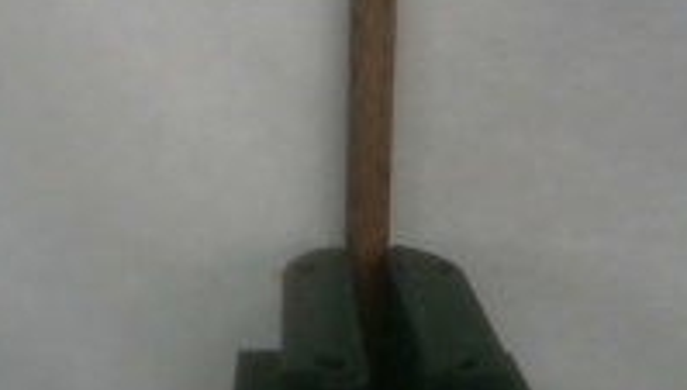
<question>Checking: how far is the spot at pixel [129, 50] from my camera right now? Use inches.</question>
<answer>The distance between the lens and the spot at pixel [129, 50] is 4.4 inches.</answer>
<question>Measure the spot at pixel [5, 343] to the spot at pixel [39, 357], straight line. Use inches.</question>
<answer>The distance separating the spot at pixel [5, 343] and the spot at pixel [39, 357] is roughly 0.2 inches.</answer>
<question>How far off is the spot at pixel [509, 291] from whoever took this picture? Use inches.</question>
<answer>In camera coordinates, the spot at pixel [509, 291] has a depth of 4.6 inches.</answer>
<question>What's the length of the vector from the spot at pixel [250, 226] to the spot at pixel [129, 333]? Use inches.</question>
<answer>The real-world distance between the spot at pixel [250, 226] and the spot at pixel [129, 333] is approximately 1.0 inches.</answer>
